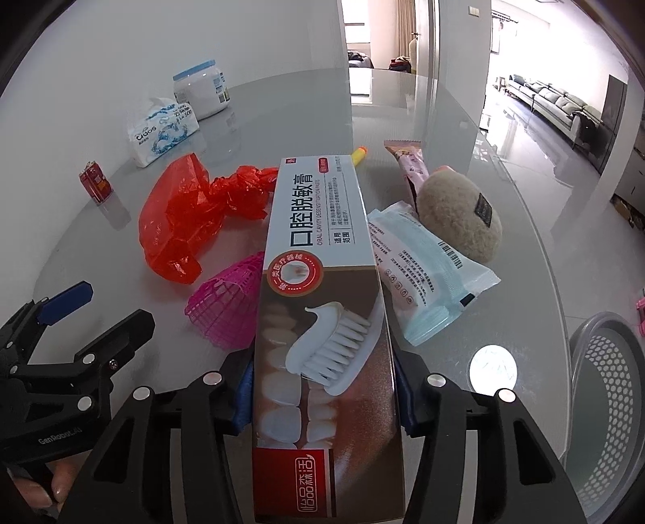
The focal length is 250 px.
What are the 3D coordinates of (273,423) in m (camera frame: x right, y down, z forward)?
(-0.017, 0.050, 0.072)

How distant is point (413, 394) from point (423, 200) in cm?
12.5

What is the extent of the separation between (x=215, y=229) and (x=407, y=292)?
0.542ft

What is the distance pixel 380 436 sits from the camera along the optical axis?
0.07 metres

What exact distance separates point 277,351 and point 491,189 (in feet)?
0.94

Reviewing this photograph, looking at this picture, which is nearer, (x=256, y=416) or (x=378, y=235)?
(x=256, y=416)

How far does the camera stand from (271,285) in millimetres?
105

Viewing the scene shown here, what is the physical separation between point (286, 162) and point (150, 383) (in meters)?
0.20

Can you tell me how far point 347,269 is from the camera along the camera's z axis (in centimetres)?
10.9

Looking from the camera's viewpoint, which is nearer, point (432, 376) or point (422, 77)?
point (432, 376)

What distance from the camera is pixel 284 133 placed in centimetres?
35.1

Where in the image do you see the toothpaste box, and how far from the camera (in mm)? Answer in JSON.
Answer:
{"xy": [322, 306], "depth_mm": 100}

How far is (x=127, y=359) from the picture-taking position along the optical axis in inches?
3.46

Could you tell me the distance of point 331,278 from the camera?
0.11 m

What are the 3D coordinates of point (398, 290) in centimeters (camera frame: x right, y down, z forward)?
(4.2, 0.8, 13.4)

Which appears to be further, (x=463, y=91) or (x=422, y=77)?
(x=463, y=91)

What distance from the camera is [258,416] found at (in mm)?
74

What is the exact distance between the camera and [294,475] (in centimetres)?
6.0

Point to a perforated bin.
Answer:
(608, 387)
